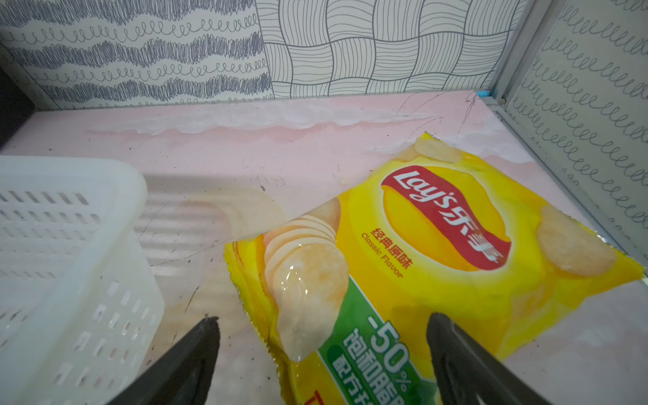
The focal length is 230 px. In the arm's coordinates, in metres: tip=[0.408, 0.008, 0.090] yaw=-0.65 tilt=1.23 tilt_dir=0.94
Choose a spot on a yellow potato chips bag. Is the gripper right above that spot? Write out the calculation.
Yellow potato chips bag: pixel (439, 238)
Going straight down, the gripper lands at: (323, 337)
Error right in the picture ≈ 0.065 m
Error up in the picture ≈ 0.044 m
Picture right, in the arm's axes = (cos(yaw), sin(yaw)) = (cos(-0.65), sin(-0.65)) = (0.796, -0.605)
Picture up, in the arm's axes = (-sin(yaw), cos(yaw)) = (0.605, 0.796)
Move = error right * picture right + error up * picture up = 0.065 * (0.796, -0.605) + 0.044 * (0.605, 0.796) = (0.078, -0.004) m
Target = tip + move = (0.408, 0.008) + (0.078, -0.004) = (0.486, 0.004) m
Length of the move = sqrt(0.078^2 + (-0.004)^2) = 0.078 m
Lined up (within 0.02 m)? 0.078 >= 0.02, so no
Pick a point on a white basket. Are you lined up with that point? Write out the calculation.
White basket: pixel (82, 305)
Going straight down, the gripper lands at: (323, 337)
Error right in the picture ≈ -0.084 m
Error up in the picture ≈ -0.001 m
Picture right, in the arm's axes = (cos(yaw), sin(yaw)) = (cos(-0.65), sin(-0.65)) = (0.796, -0.605)
Picture up, in the arm's axes = (-sin(yaw), cos(yaw)) = (0.605, 0.796)
Move = error right * picture right + error up * picture up = -0.084 * (0.796, -0.605) + (-0.001) * (0.605, 0.796) = (-0.067, 0.050) m
Target = tip + move = (0.408, 0.008) + (-0.067, 0.050) = (0.341, 0.058) m
Length of the move = sqrt((-0.067)^2 + 0.050^2) = 0.084 m
Lined up (within 0.02 m)? 0.084 >= 0.02, so no
